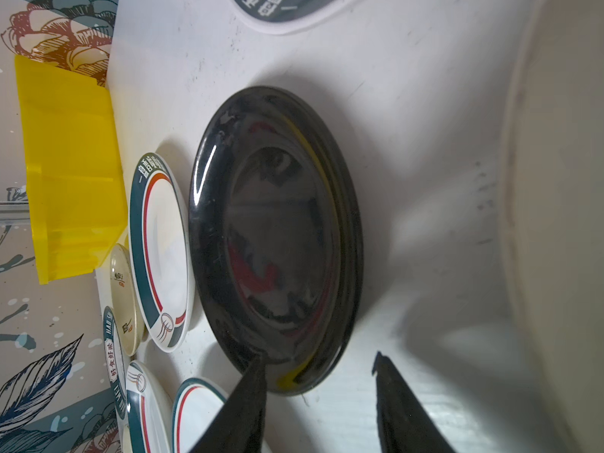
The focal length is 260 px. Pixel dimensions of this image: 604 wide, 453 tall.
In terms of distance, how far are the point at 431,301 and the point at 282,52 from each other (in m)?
0.132

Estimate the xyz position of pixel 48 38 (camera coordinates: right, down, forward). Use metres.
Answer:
(-0.369, -0.258, 0.401)

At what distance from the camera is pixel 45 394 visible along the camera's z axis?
638 millimetres

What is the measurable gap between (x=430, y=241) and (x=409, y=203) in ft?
0.049

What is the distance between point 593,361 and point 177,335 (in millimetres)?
279

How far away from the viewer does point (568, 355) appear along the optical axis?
6.4 centimetres

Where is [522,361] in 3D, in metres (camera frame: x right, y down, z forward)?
(0.066, 0.038, 0.072)

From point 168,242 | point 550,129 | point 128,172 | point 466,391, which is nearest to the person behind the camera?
point 550,129

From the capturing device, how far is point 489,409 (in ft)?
0.260

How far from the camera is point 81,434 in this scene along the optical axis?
2.120 feet

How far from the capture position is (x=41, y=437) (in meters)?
0.612

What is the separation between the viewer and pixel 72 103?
1.281ft

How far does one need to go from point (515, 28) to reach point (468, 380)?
10.2 cm

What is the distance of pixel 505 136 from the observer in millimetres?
70

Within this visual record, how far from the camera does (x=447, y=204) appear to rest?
0.083 meters

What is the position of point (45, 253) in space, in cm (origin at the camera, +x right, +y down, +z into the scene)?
(-36.3, 3.5, 39.5)

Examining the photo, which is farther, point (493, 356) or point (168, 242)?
point (168, 242)

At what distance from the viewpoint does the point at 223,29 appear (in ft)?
0.574

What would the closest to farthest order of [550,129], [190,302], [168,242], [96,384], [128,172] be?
[550,129] → [190,302] → [168,242] → [128,172] → [96,384]

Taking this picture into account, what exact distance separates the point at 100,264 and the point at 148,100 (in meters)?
0.424

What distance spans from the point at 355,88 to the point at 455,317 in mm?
90

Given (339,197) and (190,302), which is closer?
(339,197)

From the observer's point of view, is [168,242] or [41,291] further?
[41,291]
